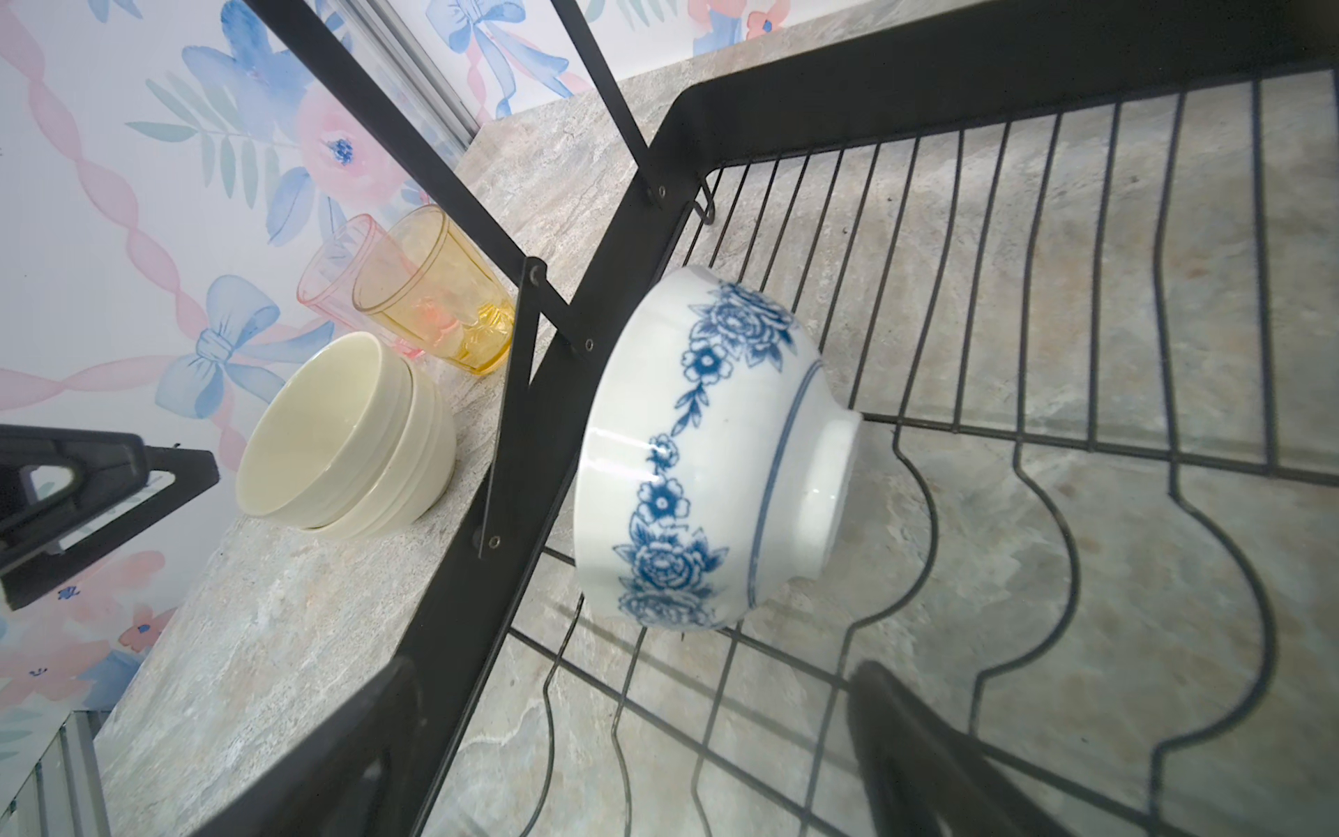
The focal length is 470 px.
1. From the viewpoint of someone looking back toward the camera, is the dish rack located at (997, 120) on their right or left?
left
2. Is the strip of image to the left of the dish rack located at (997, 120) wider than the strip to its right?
yes
